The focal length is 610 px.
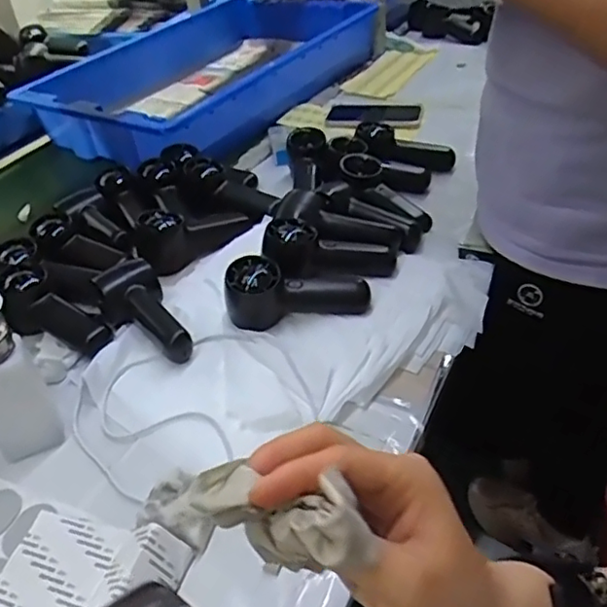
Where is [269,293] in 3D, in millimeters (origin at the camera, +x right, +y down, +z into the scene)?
(-34, -10, 621)

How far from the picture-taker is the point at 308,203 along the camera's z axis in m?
0.724

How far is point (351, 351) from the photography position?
608 mm

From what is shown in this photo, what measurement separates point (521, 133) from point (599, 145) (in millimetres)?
79

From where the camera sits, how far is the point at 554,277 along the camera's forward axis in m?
0.667

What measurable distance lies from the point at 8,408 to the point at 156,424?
0.417 feet

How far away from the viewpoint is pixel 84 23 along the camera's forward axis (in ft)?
5.476

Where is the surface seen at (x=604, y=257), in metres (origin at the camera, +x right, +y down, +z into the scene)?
(0.321, -0.049, 0.651)

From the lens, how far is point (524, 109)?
64.1 centimetres

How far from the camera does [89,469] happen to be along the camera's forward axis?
0.531m

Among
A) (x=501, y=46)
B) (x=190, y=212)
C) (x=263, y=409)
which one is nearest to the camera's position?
(x=263, y=409)

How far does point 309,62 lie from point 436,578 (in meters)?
1.126

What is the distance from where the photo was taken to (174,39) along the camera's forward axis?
1476 millimetres

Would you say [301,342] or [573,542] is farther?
[573,542]

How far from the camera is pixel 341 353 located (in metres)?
0.604

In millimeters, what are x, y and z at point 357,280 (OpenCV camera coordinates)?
(58, -25, 656)

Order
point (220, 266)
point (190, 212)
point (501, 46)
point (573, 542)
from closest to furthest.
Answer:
1. point (501, 46)
2. point (220, 266)
3. point (190, 212)
4. point (573, 542)

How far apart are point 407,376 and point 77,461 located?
314 millimetres

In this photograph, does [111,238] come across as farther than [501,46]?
Yes

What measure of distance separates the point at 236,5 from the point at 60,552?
1.470 meters

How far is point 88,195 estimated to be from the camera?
0.864 metres

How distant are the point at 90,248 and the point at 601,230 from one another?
608 mm
